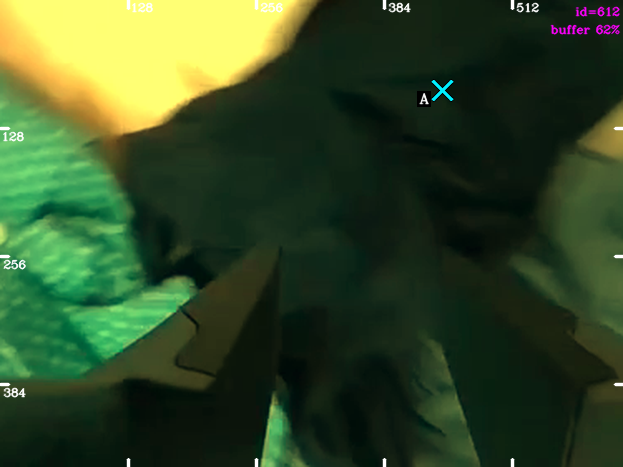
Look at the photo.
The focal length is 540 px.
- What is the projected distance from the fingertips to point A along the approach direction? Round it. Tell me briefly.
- Looks like 10 centimetres.
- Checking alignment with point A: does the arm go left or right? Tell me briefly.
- Right, that's it.
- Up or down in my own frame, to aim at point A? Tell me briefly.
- Up in the wrist-cam view.
